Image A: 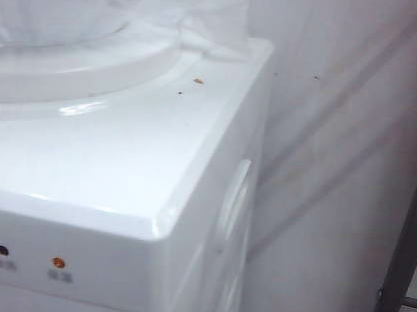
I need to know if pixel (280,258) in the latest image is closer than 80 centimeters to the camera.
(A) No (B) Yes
B
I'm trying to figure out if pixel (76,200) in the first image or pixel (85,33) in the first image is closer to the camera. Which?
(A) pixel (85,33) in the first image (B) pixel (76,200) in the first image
B
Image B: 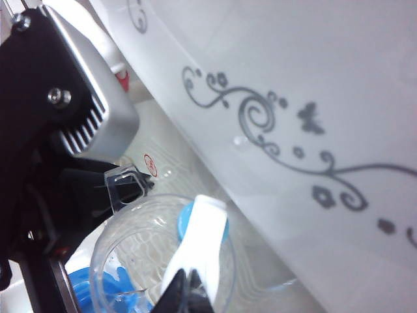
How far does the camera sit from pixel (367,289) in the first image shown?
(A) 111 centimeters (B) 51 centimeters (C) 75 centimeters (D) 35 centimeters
B
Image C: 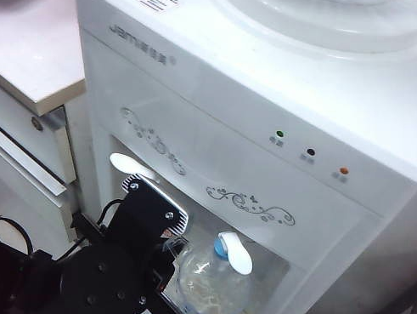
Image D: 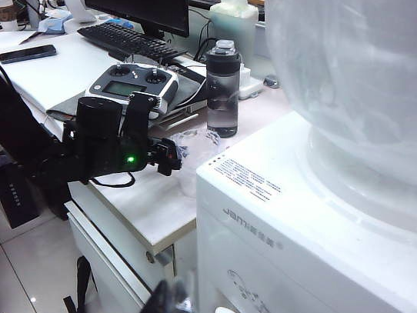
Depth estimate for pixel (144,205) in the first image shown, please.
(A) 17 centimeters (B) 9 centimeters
A
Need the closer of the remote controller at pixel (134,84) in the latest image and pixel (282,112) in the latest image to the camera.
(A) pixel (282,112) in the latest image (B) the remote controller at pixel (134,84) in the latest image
B
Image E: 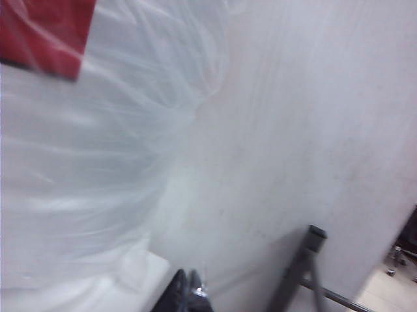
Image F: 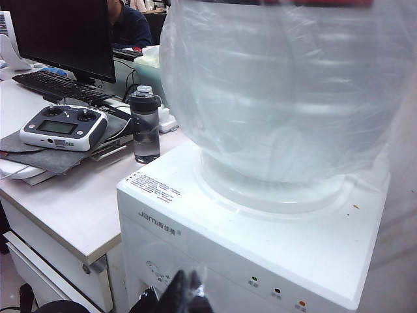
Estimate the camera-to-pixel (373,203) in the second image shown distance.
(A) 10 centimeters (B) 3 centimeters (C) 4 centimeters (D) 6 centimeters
D
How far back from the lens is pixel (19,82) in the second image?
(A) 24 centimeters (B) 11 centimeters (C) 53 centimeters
B
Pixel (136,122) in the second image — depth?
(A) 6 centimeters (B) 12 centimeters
B
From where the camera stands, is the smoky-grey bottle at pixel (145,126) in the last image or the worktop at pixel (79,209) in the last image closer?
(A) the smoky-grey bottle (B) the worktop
B
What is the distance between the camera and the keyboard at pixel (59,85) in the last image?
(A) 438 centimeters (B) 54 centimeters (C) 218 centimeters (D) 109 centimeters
D
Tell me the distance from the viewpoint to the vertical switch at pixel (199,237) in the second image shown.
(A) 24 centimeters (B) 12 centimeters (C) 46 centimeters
B
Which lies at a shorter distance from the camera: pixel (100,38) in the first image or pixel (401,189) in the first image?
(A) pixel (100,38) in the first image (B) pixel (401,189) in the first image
A
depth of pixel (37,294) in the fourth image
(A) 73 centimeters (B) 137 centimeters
B
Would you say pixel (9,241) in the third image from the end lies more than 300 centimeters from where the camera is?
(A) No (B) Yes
A
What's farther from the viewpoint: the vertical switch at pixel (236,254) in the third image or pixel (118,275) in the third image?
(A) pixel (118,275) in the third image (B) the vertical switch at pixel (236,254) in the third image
B
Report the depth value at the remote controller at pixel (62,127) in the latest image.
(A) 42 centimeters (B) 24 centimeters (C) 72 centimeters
C
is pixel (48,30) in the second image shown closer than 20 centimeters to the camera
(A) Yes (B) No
A
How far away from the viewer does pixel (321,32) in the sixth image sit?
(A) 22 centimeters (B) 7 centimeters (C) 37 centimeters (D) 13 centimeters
A
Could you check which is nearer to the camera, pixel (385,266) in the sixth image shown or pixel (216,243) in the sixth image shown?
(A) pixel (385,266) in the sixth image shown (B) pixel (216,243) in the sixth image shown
B
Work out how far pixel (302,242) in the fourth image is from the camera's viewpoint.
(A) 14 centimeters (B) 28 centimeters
B
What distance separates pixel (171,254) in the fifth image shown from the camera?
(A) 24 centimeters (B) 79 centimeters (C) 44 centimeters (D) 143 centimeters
C
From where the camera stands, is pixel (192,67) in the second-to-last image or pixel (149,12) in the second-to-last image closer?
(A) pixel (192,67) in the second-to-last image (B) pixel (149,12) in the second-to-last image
B
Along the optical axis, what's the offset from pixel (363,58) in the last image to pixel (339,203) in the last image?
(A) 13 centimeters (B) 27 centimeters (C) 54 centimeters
A
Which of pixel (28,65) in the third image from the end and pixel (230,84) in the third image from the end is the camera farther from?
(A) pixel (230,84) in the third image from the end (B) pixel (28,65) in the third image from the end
B
